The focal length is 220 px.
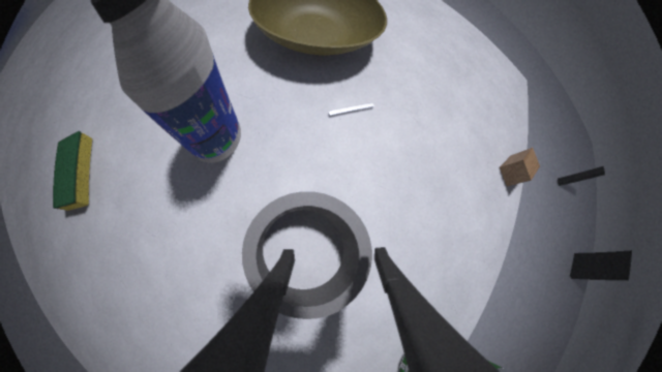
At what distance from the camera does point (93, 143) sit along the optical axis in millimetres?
164

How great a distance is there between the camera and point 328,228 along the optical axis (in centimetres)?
20.8

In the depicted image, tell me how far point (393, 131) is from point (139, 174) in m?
0.289

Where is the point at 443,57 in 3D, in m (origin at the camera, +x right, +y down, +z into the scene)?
(0.185, -0.212, 0.291)

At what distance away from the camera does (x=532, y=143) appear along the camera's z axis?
1481 millimetres

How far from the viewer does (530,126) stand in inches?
60.03

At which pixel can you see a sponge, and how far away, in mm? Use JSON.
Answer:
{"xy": [82, 172], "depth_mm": 143}

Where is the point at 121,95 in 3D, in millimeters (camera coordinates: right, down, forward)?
(-274, -118, 181)

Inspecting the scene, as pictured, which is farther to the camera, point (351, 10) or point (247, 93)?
point (351, 10)

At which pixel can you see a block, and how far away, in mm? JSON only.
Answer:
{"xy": [519, 167], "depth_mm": 236}

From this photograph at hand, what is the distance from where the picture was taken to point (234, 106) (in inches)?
8.26

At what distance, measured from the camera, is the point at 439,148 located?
0.824 feet

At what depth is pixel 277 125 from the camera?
0.707ft

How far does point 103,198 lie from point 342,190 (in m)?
0.279

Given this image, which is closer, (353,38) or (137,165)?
(137,165)

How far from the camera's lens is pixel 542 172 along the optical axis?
145.7 centimetres

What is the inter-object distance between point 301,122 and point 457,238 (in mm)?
226

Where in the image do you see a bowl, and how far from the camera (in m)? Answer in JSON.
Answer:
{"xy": [320, 24], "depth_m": 0.248}

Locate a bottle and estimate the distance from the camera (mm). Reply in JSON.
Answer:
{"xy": [172, 74], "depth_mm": 77}

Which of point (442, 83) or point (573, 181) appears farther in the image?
point (573, 181)

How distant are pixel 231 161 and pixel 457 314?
32.1cm
